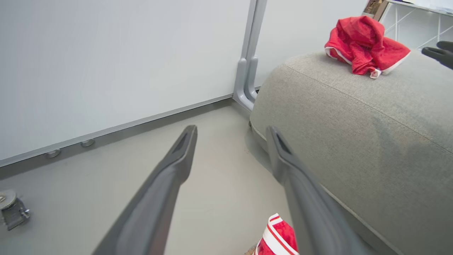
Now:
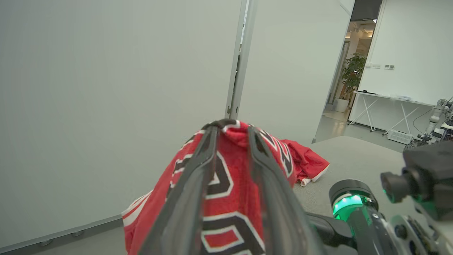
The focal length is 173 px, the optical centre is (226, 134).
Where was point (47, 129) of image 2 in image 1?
out of view
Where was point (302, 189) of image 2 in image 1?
[370, 83]
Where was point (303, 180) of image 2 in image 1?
[375, 70]
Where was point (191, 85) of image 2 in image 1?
out of view
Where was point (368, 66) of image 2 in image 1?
out of view
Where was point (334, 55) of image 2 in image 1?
out of view
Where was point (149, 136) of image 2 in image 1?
[150, 12]
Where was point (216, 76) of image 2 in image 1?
out of view
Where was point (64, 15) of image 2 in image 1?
out of view
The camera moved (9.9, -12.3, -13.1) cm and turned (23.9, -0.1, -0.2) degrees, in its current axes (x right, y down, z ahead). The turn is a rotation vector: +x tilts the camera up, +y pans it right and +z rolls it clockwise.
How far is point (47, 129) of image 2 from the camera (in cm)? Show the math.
Match in image 1: out of view, so can't triangulate
Estimated depth ≈ 47.7 cm
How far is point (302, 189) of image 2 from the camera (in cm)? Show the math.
Match in image 1: (370, 83)
Lens distortion: too large to triangulate
Estimated depth ≈ 52.3 cm
